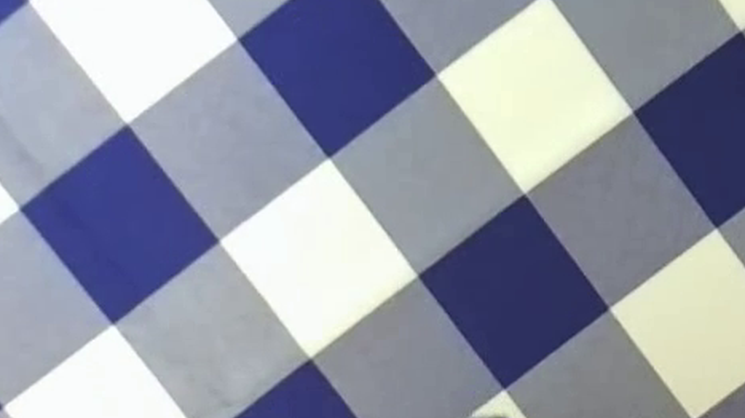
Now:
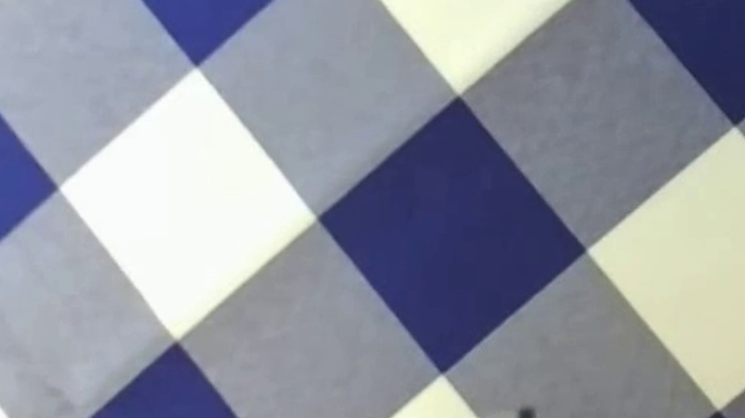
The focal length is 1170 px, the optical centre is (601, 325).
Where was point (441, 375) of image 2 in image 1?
[503, 390]
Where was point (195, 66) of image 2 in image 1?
[327, 157]
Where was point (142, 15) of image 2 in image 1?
[287, 115]
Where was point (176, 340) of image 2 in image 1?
[309, 358]
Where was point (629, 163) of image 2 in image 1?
[642, 249]
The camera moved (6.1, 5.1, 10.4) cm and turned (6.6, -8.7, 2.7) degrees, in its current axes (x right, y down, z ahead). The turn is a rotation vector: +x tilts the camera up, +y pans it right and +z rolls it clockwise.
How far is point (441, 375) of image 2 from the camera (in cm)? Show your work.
Match in image 1: (503, 390)
Lens distortion: small
Without the rotation = (503, 390) rotated by (-6.6, 8.7, -2.7) degrees = (687, 527)
Parallax in x = 687 - 441 = 246 px
Pixels from centre = 687 - 601 = 86 px
Depth = (focal length · move right - pixels from centre · move ahead) / parallax = (1170 · 6.1 - 86 · 10.4) / 246 = (7137 - 894.4) / 246 = 6242.6 / 246 = 25.4 cm
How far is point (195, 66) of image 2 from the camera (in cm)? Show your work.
Match in image 1: (327, 157)
Lens distortion: small
Without the rotation = (327, 157) rotated by (-6.6, 8.7, -2.7) degrees = (507, 304)
Parallax in x = 507 - 195 = 312 px
Pixels from centre = 507 - 601 = -94 px
Depth = (focal length · move right - pixels from centre · move ahead) / parallax = (1170 · 6.1 - (-94) · 10.4) / 312 = (7137 - (-977.6)) / 312 = 8114.6 / 312 = 26.0 cm
